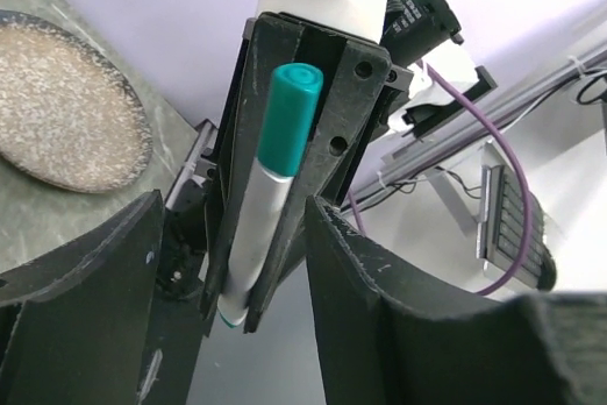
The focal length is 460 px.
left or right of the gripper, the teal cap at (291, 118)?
right
